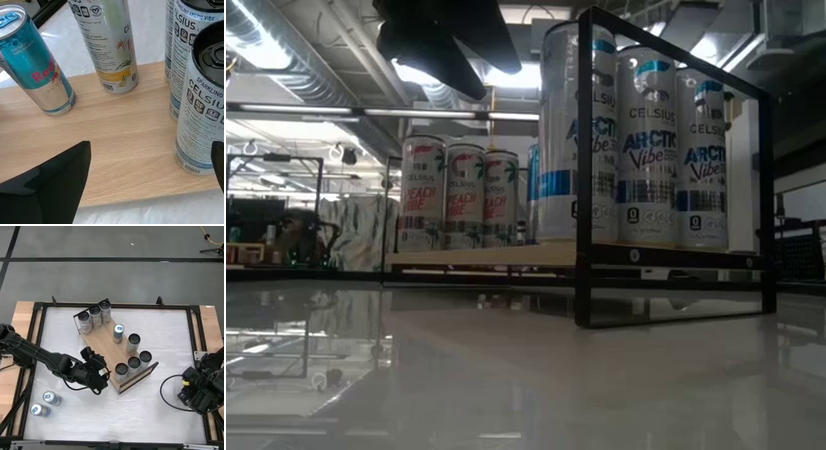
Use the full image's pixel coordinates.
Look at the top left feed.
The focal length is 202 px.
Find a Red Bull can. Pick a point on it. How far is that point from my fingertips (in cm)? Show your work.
Where the fingertips would meet: pixel (149, 149), depth: about 11.0 cm
Red Bull can: pixel (23, 59), depth: about 19.8 cm
Ahead = object depth - fingertip depth = 19.8 - 11.0 = 8.8 cm
Right of the fingertips: about -11.6 cm
Down from the fingertips: about -7.3 cm
Total distance = sqrt(ahead^2 + right^2 + down^2) = sqrt(8.8^2 + (-11.6)^2 + (-7.3)^2) = 16.3 cm
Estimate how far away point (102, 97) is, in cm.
29.6
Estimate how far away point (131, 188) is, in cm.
22.6
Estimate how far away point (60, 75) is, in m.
0.251
